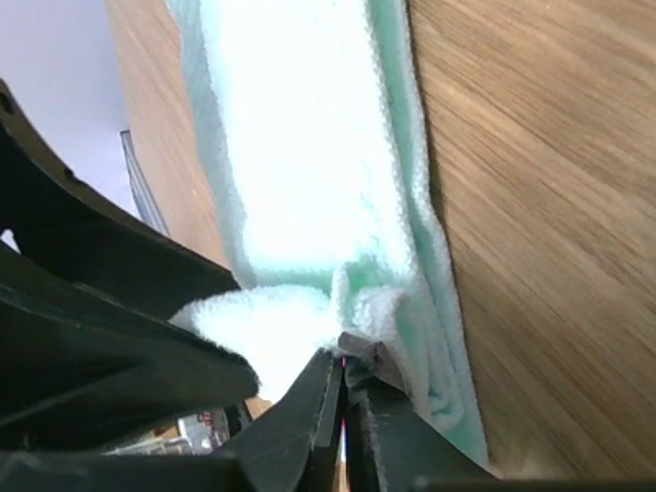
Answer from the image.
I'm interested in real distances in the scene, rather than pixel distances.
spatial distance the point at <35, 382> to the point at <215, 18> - 11.5 cm
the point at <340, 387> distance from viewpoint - 11.7 cm
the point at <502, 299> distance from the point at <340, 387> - 3.4 cm
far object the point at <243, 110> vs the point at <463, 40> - The point at <243, 110>
